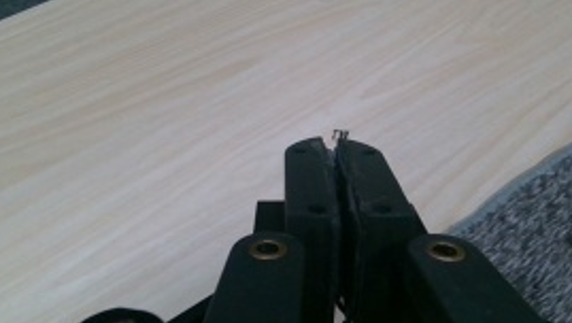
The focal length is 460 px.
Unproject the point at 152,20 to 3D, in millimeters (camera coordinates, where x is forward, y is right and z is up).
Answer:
(286, -83, 88)

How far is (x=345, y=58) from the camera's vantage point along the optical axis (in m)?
0.268

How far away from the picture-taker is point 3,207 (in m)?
0.230

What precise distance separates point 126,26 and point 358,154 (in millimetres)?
230

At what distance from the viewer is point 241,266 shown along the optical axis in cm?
6.9

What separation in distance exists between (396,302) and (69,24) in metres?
0.280

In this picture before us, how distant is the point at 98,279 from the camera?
213 millimetres

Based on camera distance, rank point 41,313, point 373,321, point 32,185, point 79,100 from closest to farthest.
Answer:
point 373,321, point 41,313, point 32,185, point 79,100

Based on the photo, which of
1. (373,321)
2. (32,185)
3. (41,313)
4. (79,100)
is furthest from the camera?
(79,100)

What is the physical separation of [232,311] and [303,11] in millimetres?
253

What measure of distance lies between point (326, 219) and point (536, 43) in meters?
0.249

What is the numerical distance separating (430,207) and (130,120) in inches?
6.45

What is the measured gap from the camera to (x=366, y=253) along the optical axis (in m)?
0.080

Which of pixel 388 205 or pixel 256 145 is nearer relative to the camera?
pixel 388 205

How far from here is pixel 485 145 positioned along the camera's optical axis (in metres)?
0.239

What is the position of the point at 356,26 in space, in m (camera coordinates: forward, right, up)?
(0.279, 0.043, 0.082)

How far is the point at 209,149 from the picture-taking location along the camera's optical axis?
0.242 m

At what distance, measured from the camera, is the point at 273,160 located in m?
0.238

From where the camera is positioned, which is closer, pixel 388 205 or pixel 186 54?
pixel 388 205

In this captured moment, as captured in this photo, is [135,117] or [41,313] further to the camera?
[135,117]

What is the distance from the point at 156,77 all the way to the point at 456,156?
0.171 m

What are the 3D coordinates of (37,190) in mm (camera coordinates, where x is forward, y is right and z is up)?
(234, -126, -14)

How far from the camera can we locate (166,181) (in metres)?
0.234
